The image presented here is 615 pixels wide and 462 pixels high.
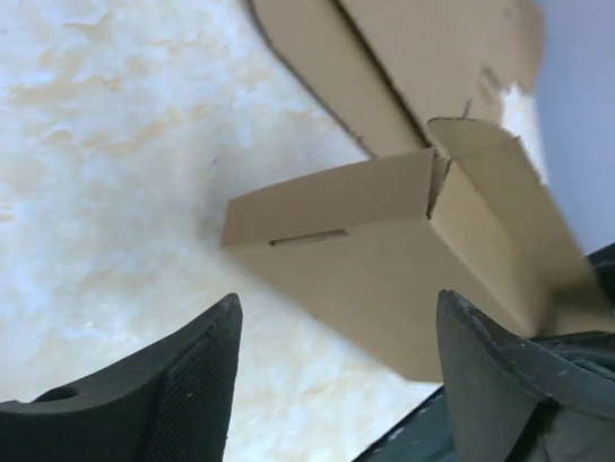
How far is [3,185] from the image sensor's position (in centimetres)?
22.5

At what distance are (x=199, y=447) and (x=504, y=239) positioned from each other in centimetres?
16.5

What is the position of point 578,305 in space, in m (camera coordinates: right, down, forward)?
(0.147, 0.040, 0.252)

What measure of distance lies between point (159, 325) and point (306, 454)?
0.142 m

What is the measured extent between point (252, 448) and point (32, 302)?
153mm

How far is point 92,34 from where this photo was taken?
25.9cm

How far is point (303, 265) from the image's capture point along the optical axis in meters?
0.250

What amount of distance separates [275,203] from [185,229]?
6.7cm

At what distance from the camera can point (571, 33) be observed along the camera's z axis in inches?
28.03

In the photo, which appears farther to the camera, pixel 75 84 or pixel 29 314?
pixel 75 84

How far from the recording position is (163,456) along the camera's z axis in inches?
3.27

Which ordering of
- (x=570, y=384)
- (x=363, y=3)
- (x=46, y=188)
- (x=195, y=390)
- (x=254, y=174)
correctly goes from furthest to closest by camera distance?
1. (x=363, y=3)
2. (x=254, y=174)
3. (x=46, y=188)
4. (x=195, y=390)
5. (x=570, y=384)

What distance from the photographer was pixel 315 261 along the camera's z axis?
0.240 meters

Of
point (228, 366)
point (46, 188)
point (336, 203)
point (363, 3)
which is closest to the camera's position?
point (228, 366)

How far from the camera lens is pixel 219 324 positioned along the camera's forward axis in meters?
0.120

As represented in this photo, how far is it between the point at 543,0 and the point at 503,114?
0.283 meters

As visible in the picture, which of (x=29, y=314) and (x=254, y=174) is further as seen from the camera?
(x=254, y=174)

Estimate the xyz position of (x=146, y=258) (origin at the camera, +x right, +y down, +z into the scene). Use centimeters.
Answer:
(-8.5, 1.5, 26.6)

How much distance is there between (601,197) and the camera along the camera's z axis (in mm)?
725

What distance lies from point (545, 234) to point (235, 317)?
5.89 inches

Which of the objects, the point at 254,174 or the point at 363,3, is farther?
the point at 363,3

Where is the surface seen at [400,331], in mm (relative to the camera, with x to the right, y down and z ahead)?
(54, 57, 276)

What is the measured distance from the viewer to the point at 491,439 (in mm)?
94
